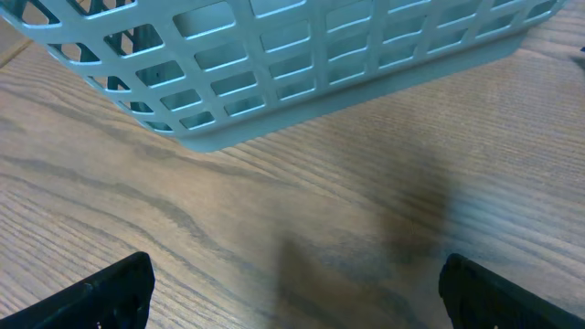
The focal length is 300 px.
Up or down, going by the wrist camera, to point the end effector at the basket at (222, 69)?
up
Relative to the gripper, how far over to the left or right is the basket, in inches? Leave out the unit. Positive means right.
-1.5
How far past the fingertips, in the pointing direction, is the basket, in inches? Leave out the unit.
3.8
